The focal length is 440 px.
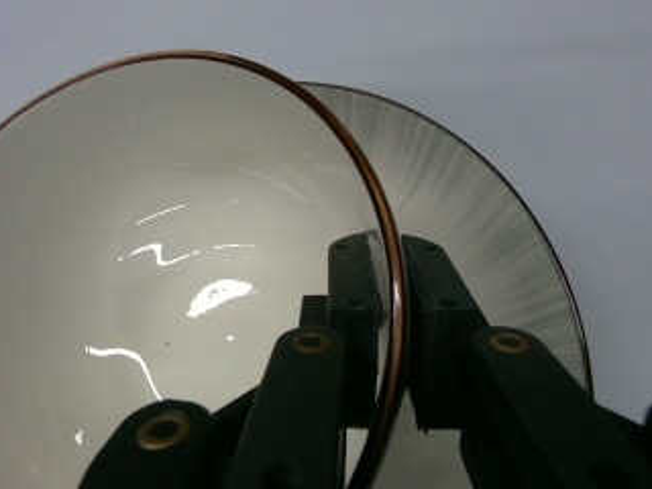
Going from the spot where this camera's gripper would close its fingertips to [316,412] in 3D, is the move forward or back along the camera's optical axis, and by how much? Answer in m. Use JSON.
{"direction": "back", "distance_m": 0.056}

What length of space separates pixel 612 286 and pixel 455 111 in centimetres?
7.9

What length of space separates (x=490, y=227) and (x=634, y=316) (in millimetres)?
52

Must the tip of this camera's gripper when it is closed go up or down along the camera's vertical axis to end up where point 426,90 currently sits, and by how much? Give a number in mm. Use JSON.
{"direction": "up", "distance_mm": 67}

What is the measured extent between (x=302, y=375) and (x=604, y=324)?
106 millimetres

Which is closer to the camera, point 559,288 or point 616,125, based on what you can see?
point 559,288

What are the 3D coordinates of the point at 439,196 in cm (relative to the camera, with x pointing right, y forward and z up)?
(3.4, 13.1, 1.4)

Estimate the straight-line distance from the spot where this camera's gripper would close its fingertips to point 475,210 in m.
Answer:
0.04

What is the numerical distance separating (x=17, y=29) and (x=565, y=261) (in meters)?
0.28

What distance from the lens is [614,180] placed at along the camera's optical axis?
0.457 ft

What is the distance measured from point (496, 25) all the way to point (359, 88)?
2.30 inches

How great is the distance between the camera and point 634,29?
0.511ft

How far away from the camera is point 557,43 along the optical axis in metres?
0.16

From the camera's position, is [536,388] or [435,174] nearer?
[536,388]

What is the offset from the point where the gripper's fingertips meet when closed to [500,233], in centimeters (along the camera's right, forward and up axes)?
(3.4, 0.7, 1.2)

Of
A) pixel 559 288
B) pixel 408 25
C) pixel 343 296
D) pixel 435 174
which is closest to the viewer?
pixel 343 296

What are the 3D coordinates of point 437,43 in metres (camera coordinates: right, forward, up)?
(0.044, 0.172, 0.079)

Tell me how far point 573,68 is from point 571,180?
0.149 feet

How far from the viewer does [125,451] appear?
0.05m

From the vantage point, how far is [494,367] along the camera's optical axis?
0.206ft

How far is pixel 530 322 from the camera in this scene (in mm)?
115

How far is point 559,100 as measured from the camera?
0.15m

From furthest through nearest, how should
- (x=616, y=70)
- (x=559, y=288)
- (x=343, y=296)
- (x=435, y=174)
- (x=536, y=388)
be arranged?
(x=616, y=70) > (x=435, y=174) > (x=559, y=288) > (x=343, y=296) > (x=536, y=388)

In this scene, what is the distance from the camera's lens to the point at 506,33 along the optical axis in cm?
16.7

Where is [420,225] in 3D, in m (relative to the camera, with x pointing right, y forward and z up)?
(0.030, 0.138, 0.006)

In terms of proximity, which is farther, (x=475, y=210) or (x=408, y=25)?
(x=408, y=25)

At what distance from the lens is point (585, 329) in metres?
0.13
